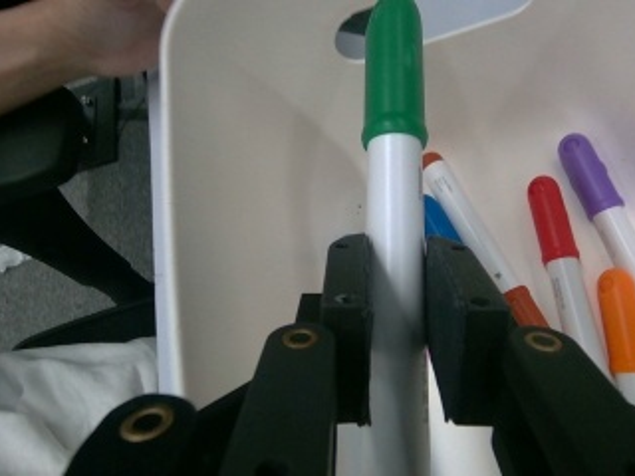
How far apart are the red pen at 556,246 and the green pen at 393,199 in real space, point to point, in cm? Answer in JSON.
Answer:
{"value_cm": 14}
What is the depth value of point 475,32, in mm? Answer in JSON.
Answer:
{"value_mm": 176}
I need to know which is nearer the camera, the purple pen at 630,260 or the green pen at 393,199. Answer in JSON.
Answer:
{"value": "green pen"}
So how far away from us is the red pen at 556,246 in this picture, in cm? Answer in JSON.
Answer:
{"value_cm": 20}
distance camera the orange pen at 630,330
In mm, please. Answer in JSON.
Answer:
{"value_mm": 176}
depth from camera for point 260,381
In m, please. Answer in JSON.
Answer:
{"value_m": 0.06}
